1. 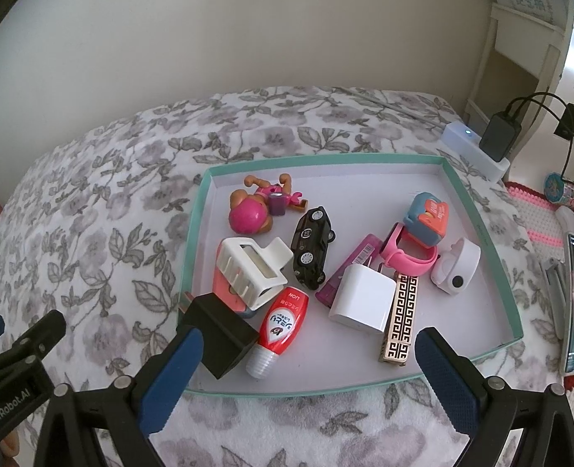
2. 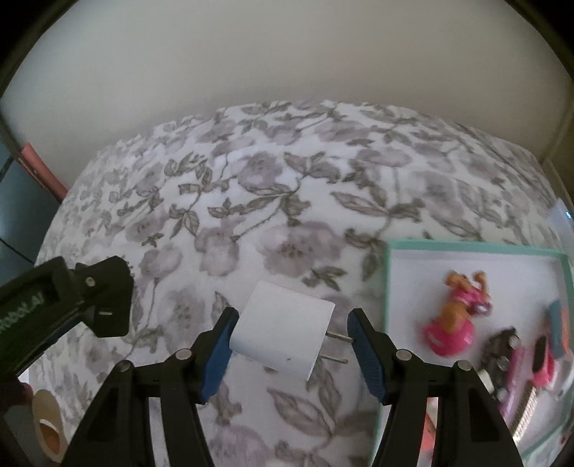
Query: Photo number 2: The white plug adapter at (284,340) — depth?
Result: ~9.5 cm.
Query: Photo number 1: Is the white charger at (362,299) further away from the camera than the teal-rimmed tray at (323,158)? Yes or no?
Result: No.
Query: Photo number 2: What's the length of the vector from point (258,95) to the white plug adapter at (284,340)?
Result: ~45.3 cm.
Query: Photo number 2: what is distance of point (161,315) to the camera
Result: ~19.5 cm.
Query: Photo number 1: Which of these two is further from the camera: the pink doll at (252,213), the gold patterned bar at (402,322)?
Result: The pink doll.
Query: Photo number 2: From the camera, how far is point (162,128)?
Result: ~39.9 cm.
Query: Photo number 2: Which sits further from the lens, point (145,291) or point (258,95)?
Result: Point (258,95).
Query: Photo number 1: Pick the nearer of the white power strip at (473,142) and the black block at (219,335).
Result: The black block.
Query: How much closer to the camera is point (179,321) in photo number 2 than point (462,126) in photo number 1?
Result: 12.9 cm.
